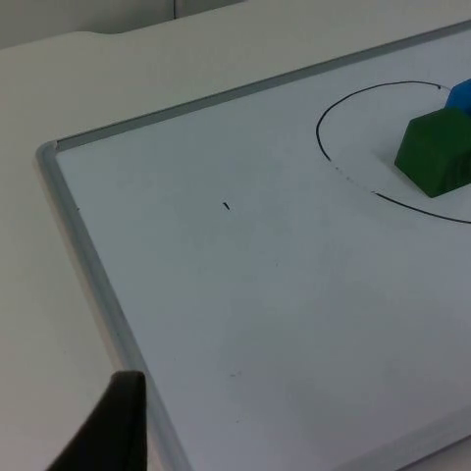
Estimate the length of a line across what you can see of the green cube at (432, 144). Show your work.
Physical size: about 7.1 cm
Endpoints: (432, 112), (432, 197)
Apparent size = 197 - 112 = 85 px
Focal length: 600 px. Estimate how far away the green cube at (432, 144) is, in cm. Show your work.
Depth = focal length * physical size / apparent size = 600 * 7.1 / 85 = 50.1 cm
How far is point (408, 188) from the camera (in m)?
0.53
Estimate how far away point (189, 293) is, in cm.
46.4
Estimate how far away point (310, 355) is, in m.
0.42
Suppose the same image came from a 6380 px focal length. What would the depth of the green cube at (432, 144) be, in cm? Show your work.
Depth = focal length * physical size / apparent size = 6380 * 7.1 / 85 = 532.9 cm
